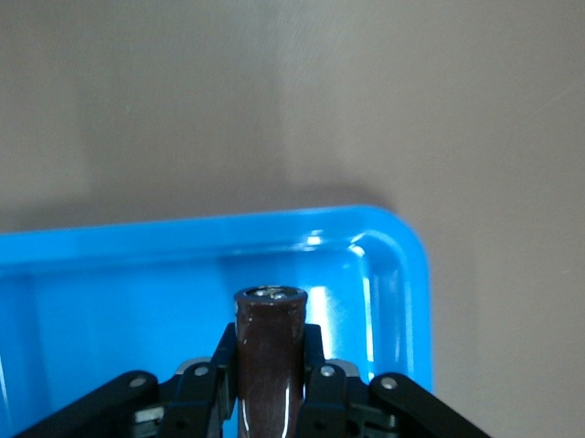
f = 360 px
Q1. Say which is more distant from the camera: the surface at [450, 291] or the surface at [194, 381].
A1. The surface at [450, 291].

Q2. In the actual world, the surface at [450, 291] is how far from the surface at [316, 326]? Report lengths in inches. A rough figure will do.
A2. 4 in.

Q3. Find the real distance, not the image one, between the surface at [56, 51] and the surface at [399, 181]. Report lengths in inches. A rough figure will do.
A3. 8 in.

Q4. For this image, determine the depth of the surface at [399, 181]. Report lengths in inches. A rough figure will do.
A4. 8 in.

